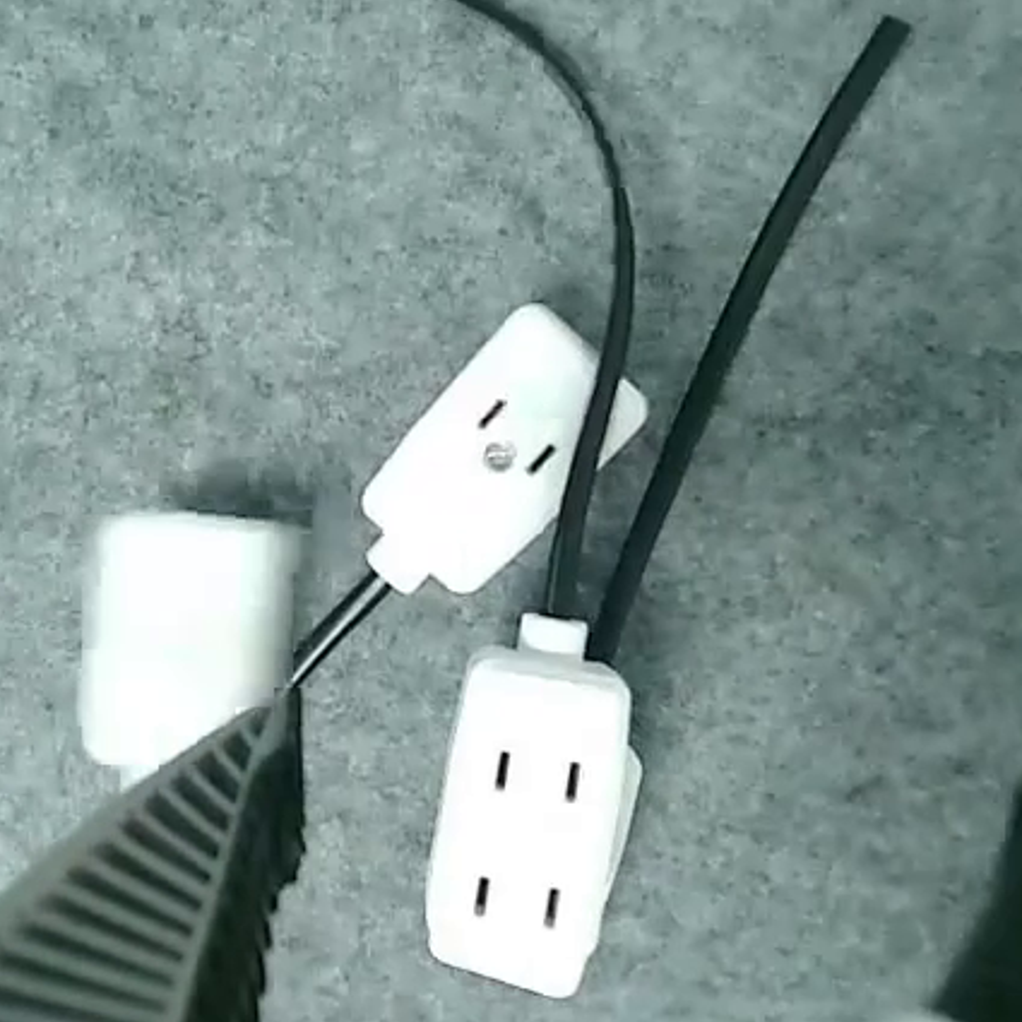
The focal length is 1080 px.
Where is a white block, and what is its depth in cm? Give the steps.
Position in the image: (186, 631)
Edge pixels: (82, 639), (285, 662)
Span in the image = sqrt((285 - 82)**2 + (662 - 639)**2) = 204 px
Actual span ~ 3.9 cm
Distance from the camera = focal length * actual span / span in the image = 1080 * 3.9 / 204 = 20.6 cm
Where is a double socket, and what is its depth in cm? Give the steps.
Position in the image: (535, 830)
Edge pixels: (500, 979), (569, 642)
Span in the image = sqrt((569 - 500)**2 + (979 - 642)**2) = 344 px
Actual span ~ 5.9 cm
Distance from the camera = focal length * actual span / span in the image = 1080 * 5.9 / 344 = 18.5 cm
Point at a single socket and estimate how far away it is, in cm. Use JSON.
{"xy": [501, 450], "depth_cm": 19.4}
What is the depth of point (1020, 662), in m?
0.214
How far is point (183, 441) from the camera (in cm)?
21.7
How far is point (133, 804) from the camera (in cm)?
10.1
